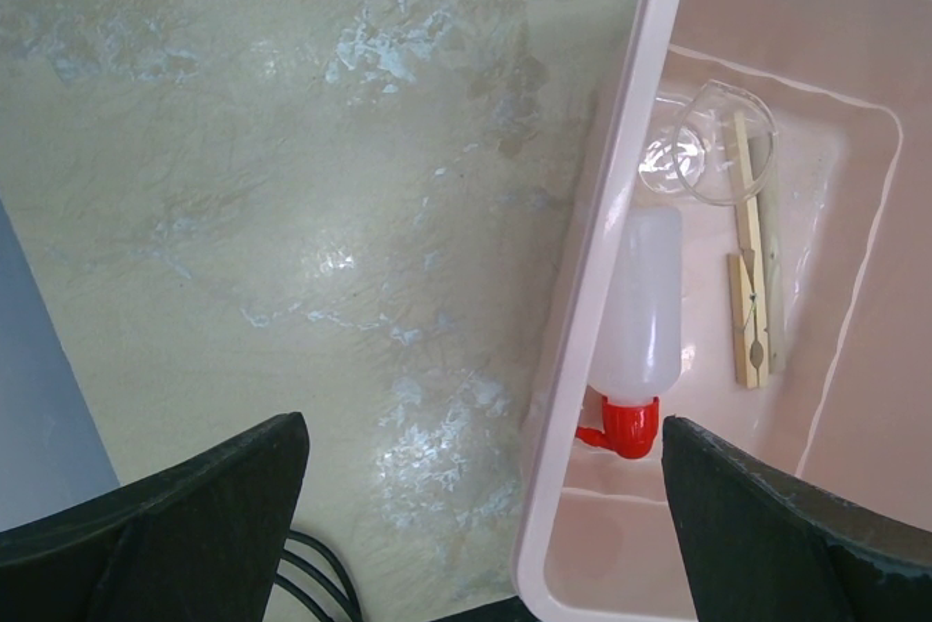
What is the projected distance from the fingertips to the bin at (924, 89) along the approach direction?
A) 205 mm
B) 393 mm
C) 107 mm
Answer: A
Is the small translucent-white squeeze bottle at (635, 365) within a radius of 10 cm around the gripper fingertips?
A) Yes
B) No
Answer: B
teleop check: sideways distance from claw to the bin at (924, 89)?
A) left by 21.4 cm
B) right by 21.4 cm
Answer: B
